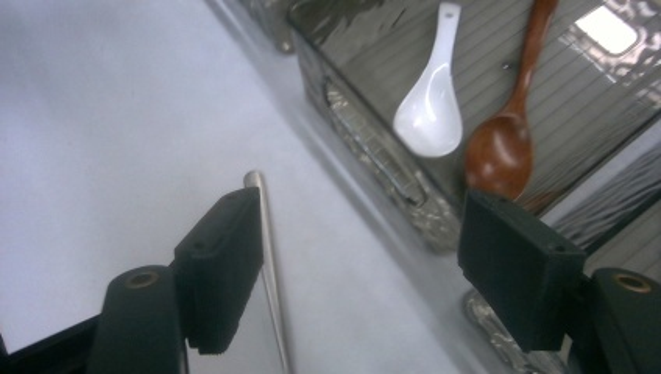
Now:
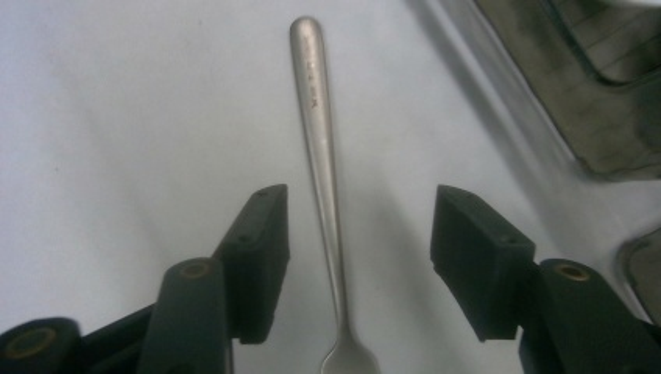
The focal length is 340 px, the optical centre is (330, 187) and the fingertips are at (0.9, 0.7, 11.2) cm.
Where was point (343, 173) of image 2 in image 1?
[281, 265]
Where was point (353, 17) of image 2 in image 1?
[282, 168]
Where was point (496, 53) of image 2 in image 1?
[371, 181]
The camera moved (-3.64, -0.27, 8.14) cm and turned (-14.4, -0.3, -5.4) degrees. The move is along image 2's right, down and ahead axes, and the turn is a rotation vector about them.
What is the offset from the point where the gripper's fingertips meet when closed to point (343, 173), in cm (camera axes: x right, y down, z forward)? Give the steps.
Match in image 1: (281, 265)
Lens distortion: small
Without the rotation = (281, 265) rotated by (14.4, 0.3, 5.4) degrees = (281, 174)
Shift in x = 281 - 343 = -62 px
Pixels from centre = 281 - 330 = -49 px
Depth = (focal length · move right - pixels from centre · move ahead) / shift = (340 · (-3.64) - (-49) · 8.14) / (-62) = (-1237.6 - (-398.86)) / (-62) = -838.74 / (-62) = 13.5 cm
Right of the camera = (x - centre x) · depth / focal length = (343 - 330) · 13.5 / 340 = 0.5 cm
Down from the camera = (y - centre y) · depth / focal length = (173 - 187) · 13.5 / 340 = -0.6 cm
Offset = (right, down, depth) - fingertips = (0.5, -0.6, 13.5) - (0.9, 0.7, 11.2) = (-0.4, -1.3, 2.3) cm
Would the fingertips close on that exact spot? no
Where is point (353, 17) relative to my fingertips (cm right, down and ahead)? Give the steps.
Match in image 1: (282, 168)
Lens distortion: small
Without the rotation = (282, 168) rotated by (14.4, 0.3, 5.4) degrees = (288, 75)
Shift in x = 288 - 353 = -65 px
Pixels from centre = 288 - 330 = -42 px
Depth = (focal length · move right - pixels from centre · move ahead) / shift = (340 · (-3.64) - (-42) · 8.14) / (-65) = (-1237.6 - (-341.88)) / (-65) = -895.72 / (-65) = 13.8 cm
Right of the camera = (x - centre x) · depth / focal length = (353 - 330) · 13.8 / 340 = 0.9 cm
Down from the camera = (y - centre y) · depth / focal length = (17 - 187) · 13.8 / 340 = -6.9 cm
Offset = (right, down, depth) - fingertips = (0.9, -6.9, 13.8) - (0.9, 0.7, 11.2) = (0.0, -7.6, 2.6) cm
Would the fingertips close on that exact spot? no
